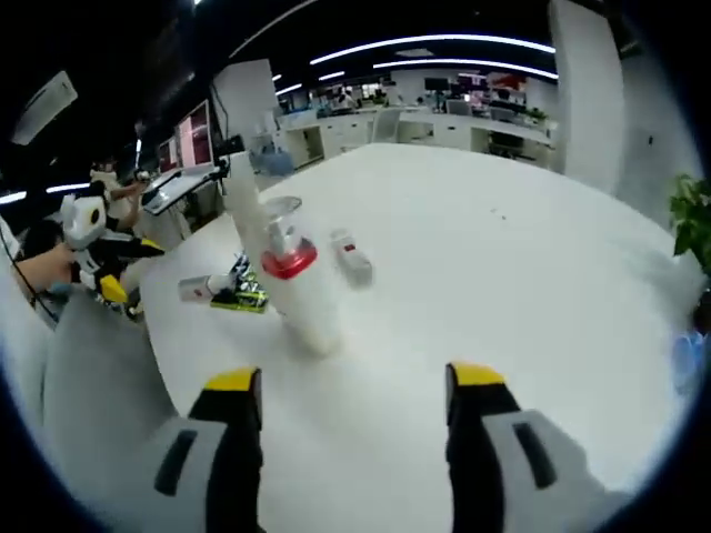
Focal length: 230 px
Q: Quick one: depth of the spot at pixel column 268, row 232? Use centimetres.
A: 16
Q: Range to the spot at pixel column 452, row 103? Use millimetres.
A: 2871
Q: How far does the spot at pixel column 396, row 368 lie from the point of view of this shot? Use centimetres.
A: 22
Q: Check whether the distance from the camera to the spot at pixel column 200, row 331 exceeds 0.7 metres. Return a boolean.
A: False
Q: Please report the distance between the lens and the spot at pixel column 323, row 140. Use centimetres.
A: 275
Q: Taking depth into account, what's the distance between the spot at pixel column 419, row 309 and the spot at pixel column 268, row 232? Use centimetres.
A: 19
